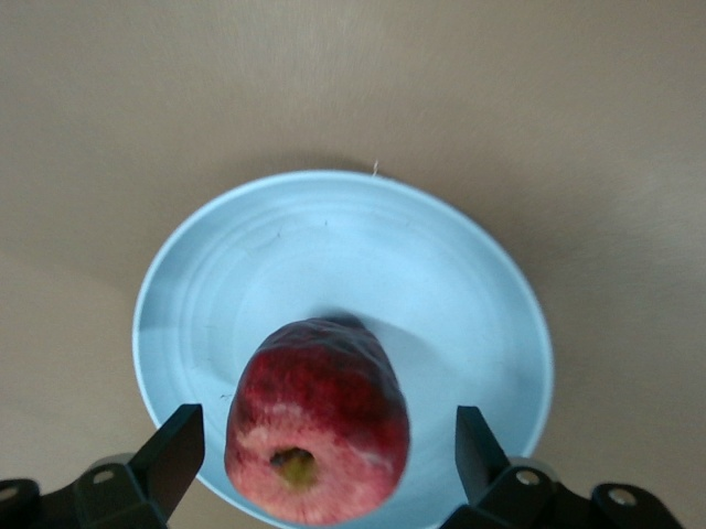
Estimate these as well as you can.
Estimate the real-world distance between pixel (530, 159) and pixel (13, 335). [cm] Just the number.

29.4

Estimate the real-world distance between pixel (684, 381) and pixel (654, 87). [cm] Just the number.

13.9

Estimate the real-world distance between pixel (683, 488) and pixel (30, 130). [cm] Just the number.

37.9

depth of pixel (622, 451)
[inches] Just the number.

8.8

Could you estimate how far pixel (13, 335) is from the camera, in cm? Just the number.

24.7

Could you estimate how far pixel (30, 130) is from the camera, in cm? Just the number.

20.5

